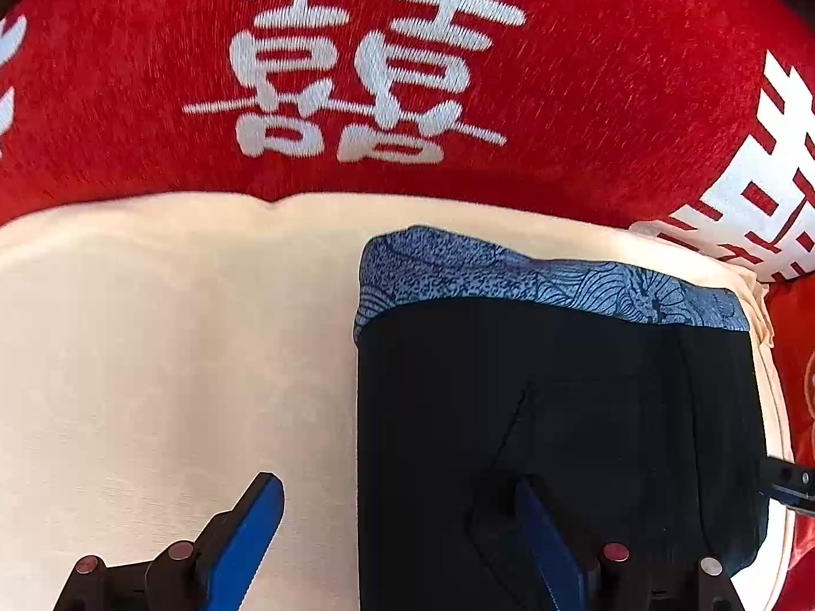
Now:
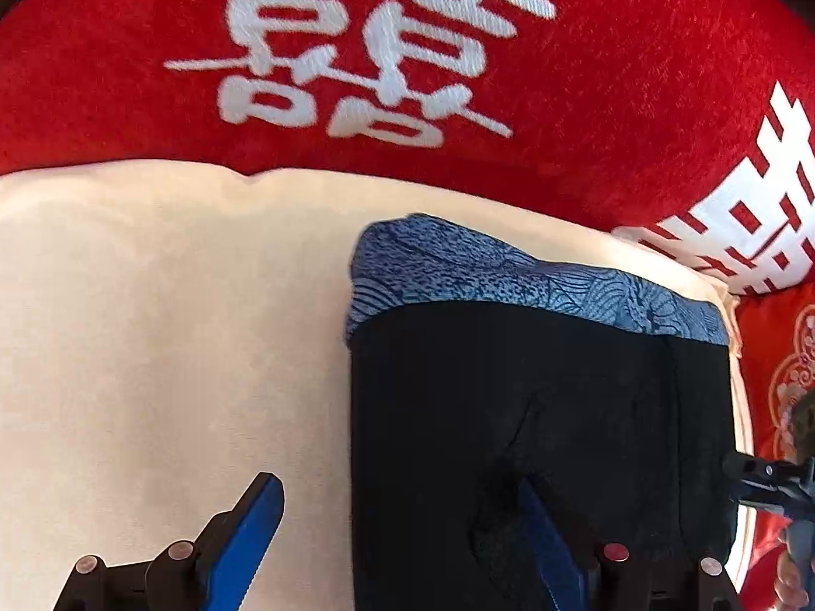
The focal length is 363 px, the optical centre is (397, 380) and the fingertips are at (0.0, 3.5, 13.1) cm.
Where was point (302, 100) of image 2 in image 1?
[309, 130]
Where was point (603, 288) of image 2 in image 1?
[599, 280]
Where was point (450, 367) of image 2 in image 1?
[444, 362]
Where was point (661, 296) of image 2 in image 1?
[667, 285]
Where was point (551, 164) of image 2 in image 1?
[549, 166]
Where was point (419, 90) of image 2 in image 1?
[413, 110]
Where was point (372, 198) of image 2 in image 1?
[385, 215]
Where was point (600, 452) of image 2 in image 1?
[603, 441]
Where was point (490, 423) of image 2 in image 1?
[485, 418]
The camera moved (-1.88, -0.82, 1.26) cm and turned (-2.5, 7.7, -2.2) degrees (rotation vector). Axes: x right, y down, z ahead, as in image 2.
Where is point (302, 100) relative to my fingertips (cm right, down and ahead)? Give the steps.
Same point in image 1: (309, 130)
Lens distortion: too large to triangulate
Estimated depth ≈ 15.4 cm
Right of the camera ≈ -5.4 cm
Down from the camera ≈ -15.9 cm
From the fingertips = (right, down, depth) − fingertips = (-5.4, -15.9, 15.4) − (0.0, 3.5, 13.1) = (-5.4, -19.4, 2.3) cm
If I closed now, would that point be between the fingertips? no
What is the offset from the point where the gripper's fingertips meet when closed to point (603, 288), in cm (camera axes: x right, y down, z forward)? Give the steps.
Same point in image 1: (599, 280)
Lens distortion: large, but it has little effect on this depth
Without the rotation = (599, 280) rotated by (2.5, -7.7, 2.2) degrees = (545, 276)
Parallax in x = 545 − 603 = -58 px
Pixels from centre = 545 − 397 = 148 px
Depth = (focal length × move right − pixels from centre × move ahead) ÷ parallax = (363 × (-1.88) − 148 × 1.26) ÷ (-58) = (-682.44 − 186.48) ÷ (-58) = -868.92 ÷ (-58) = 15.0 cm
Right of the camera ≈ 9.9 cm
Down from the camera ≈ -4.4 cm
From the fingertips = (right, down, depth) − fingertips = (9.9, -4.4, 15.0) − (0.0, 3.5, 13.1) = (9.9, -7.9, 1.9) cm
If I closed now, would that point be between the fingertips? no
